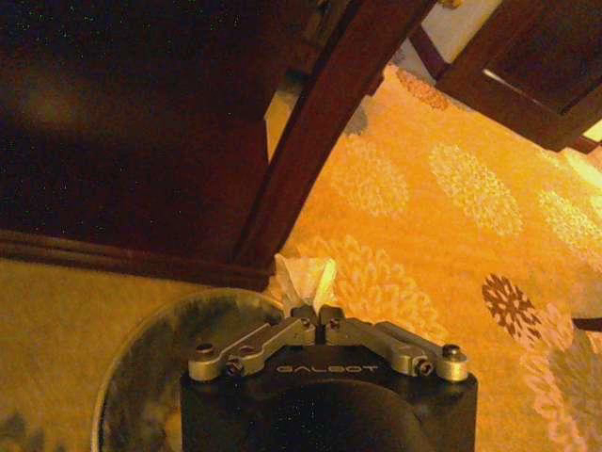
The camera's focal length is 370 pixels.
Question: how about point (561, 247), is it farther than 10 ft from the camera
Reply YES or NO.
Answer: NO

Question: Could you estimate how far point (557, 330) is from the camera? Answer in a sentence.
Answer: The z-distance from the camera to point (557, 330) is 4.1 ft.

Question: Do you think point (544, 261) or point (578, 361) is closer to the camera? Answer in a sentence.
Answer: Looking at point (544, 261) and point (578, 361), the camera sits closer to point (578, 361).

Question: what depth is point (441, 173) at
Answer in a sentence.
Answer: The camera is separated from point (441, 173) by 5.0 ft.

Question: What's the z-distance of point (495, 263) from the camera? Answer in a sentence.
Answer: Point (495, 263) has a depth from the camera of 4.3 ft.

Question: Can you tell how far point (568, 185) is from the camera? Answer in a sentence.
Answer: Seen from the camera, point (568, 185) lies at a depth of 6.7 ft.

